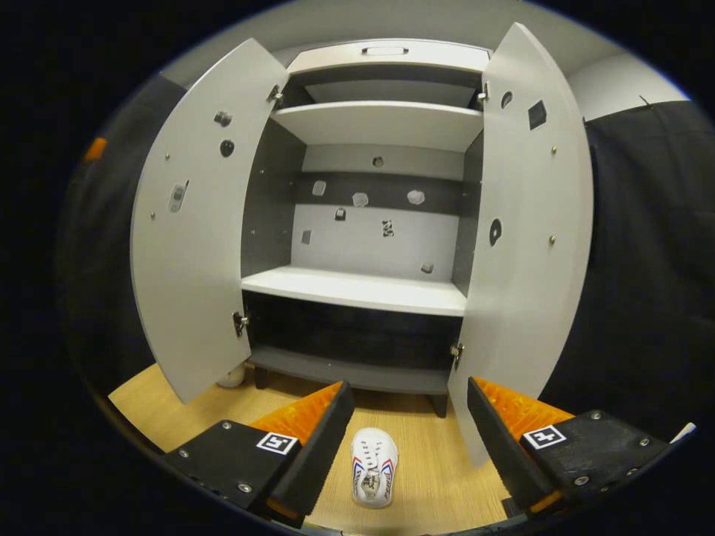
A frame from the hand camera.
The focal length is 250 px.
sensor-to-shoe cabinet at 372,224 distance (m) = 0.631
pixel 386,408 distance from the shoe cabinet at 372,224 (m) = 0.544
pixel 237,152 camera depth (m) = 0.365
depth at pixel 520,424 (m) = 0.064
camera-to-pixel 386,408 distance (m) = 0.481
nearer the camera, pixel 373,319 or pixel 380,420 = pixel 380,420
